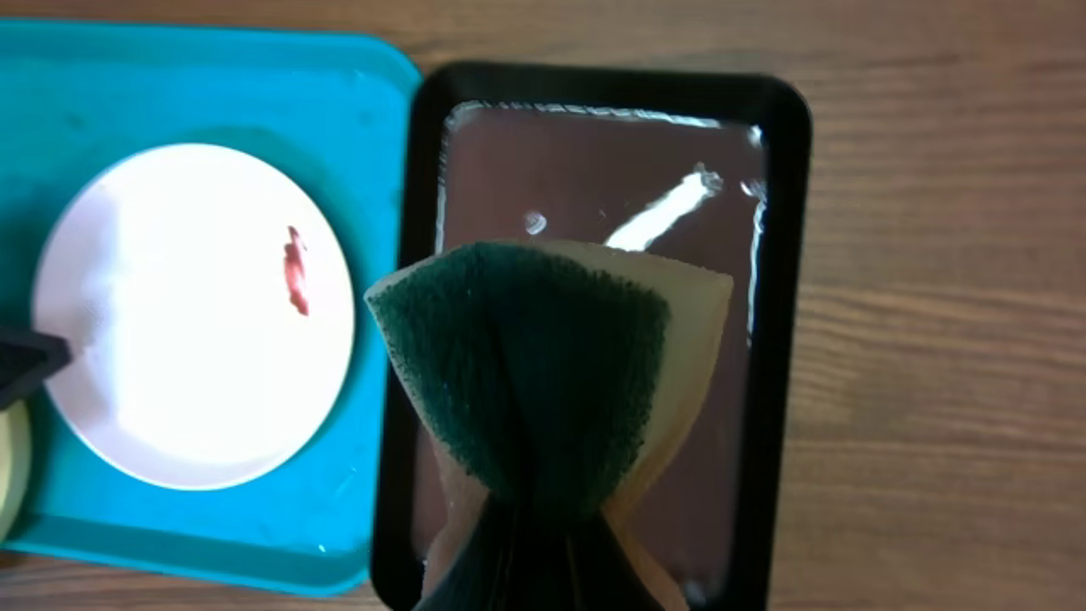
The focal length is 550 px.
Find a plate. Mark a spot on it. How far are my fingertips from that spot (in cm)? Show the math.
Where the fingertips would meet: pixel (536, 505), depth ≈ 9.5 cm
Plate: pixel (194, 296), depth ≈ 31.1 cm
Ahead = object depth - fingertip depth = 31.1 - 9.5 = 21.6 cm
Right of the fingertips ≈ -19.5 cm
Down from the fingertips ≈ -3.9 cm
Straight-line distance = √(ahead² + right² + down²) = √(21.6² + (-19.5)² + (-3.9)²) = 29.4 cm
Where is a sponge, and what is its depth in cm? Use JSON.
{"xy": [552, 338], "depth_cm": 8.3}
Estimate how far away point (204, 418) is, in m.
0.310
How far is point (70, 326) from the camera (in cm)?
31.4
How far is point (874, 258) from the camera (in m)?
0.279
